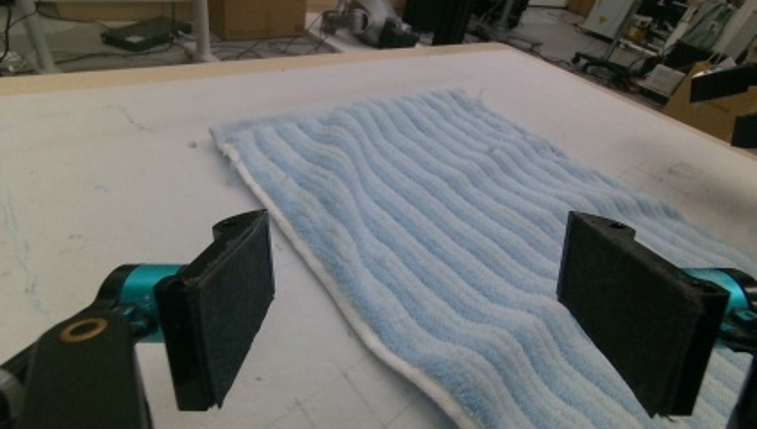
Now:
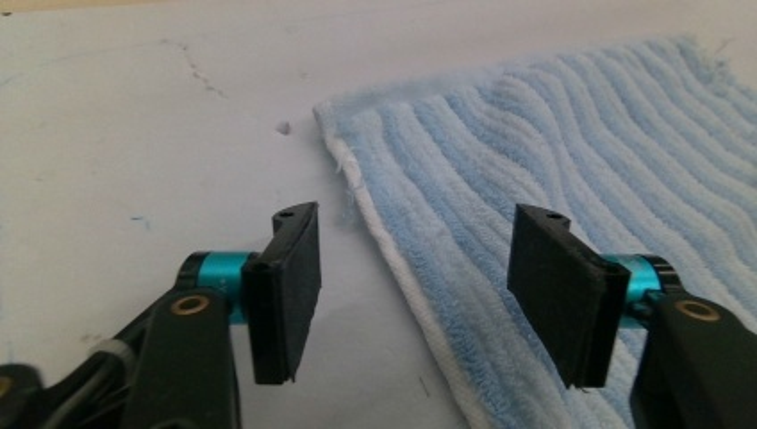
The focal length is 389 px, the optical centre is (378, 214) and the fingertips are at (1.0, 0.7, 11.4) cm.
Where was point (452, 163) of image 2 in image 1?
[298, 153]
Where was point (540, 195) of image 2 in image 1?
[353, 164]
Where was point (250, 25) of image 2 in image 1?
[167, 95]
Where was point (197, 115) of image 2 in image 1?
[133, 141]
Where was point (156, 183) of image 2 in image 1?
[109, 171]
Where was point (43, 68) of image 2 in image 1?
[26, 122]
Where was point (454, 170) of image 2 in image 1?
[299, 155]
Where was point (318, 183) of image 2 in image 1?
[214, 166]
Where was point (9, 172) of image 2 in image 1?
[11, 170]
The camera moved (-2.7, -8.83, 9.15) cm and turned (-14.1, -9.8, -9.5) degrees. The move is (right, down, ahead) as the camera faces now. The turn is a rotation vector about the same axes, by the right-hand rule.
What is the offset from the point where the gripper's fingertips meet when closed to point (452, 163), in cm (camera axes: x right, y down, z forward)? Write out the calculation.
In image 1: (298, 153)
Lens distortion: small
With the camera's turn undone = (298, 153) rotated by (14.1, 9.8, 9.5) degrees = (382, 43)
Parallax in y = 43 - 163 = -120 px
Pixels from centre = 43 - 214 = -171 px
Depth = (focal length * move down - pixels from centre * move ahead) / parallax = (389 * (-8.83) - (-171) * 9.15) / (-120) = (-3434.87 - (-1564.65)) / (-120) = -1870.22 / (-120) = 15.6 cm
Right of the camera = (x - centre x) * depth / focal length = (452 - 378) * 15.6 / 389 = 3.0 cm
Down from the camera = (y - centre y) * depth / focal length = (163 - 214) * 15.6 / 389 = -2.0 cm
Offset = (right, down, depth) - fingertips = (3.0, -2.0, 15.6) - (1.0, 0.7, 11.4) = (2.0, -2.7, 4.2) cm
Is that point where the fingertips would close? no
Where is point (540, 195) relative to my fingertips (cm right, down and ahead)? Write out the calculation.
In image 1: (353, 164)
Lens distortion: small
With the camera's turn undone = (353, 164) rotated by (14.1, 9.8, 9.5) degrees = (438, 63)
Parallax in y = 63 - 195 = -132 px
Pixels from centre = 63 - 214 = -151 px
Depth = (focal length * move down - pixels from centre * move ahead) / parallax = (389 * (-8.83) - (-151) * 9.15) / (-132) = (-3434.87 - (-1381.65)) / (-132) = -2053.22 / (-132) = 15.6 cm
Right of the camera = (x - centre x) * depth / focal length = (540 - 378) * 15.6 / 389 = 6.5 cm
Down from the camera = (y - centre y) * depth / focal length = (195 - 214) * 15.6 / 389 = -0.8 cm
Offset = (right, down, depth) - fingertips = (6.5, -0.8, 15.6) - (1.0, 0.7, 11.4) = (5.5, -1.5, 4.2) cm
Is that point where the fingertips would close? no
